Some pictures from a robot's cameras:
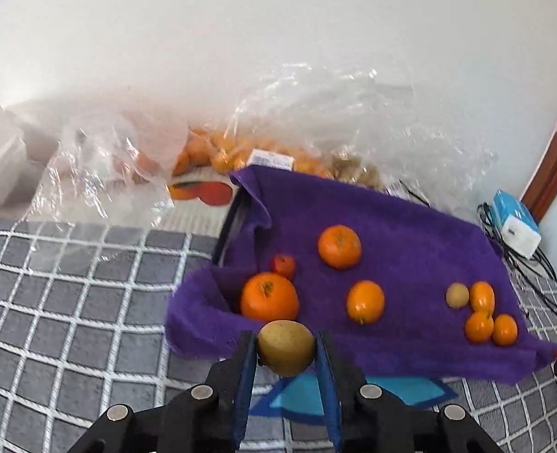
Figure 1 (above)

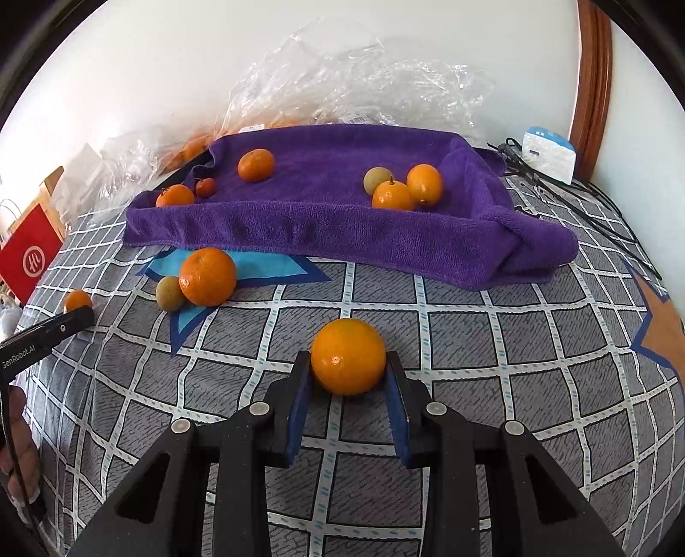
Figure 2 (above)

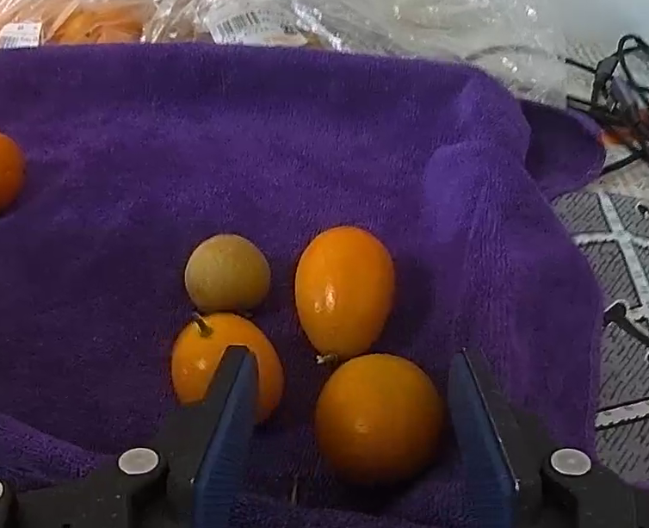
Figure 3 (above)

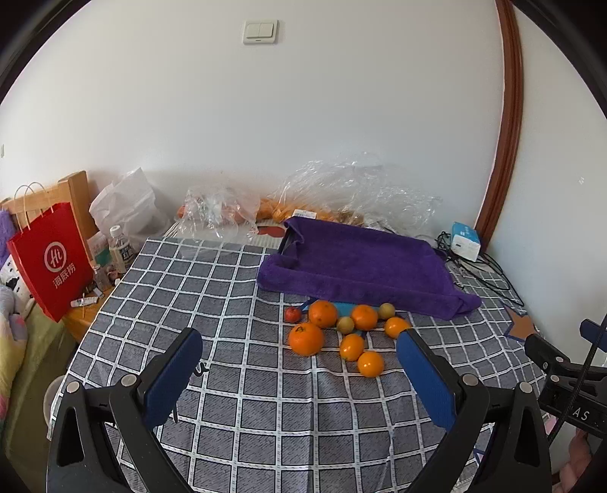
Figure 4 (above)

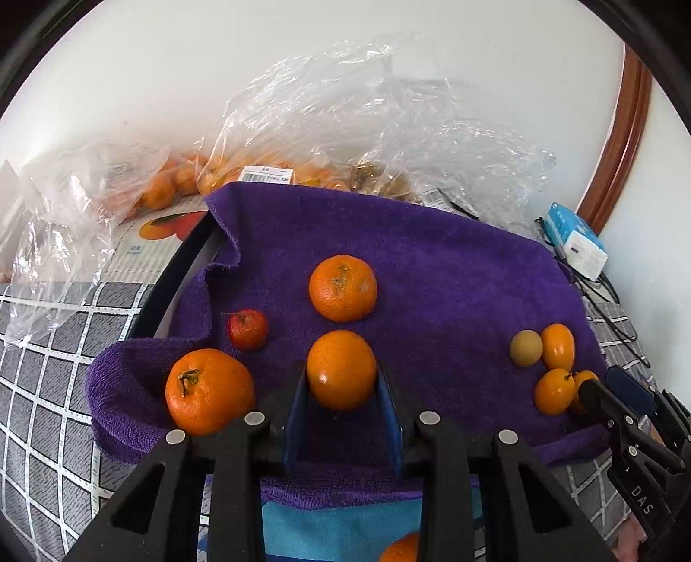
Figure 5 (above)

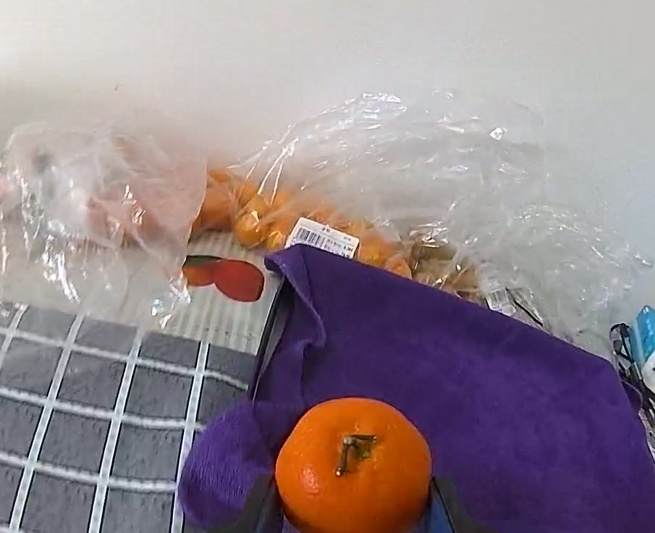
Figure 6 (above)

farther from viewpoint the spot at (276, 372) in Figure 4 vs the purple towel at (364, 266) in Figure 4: the purple towel at (364, 266) in Figure 4
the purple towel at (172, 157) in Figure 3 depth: 23.7 cm
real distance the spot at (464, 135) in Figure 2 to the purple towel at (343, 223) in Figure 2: 32.0 cm
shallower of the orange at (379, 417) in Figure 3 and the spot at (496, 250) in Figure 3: the orange at (379, 417) in Figure 3
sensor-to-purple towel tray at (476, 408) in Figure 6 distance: 30.7 cm
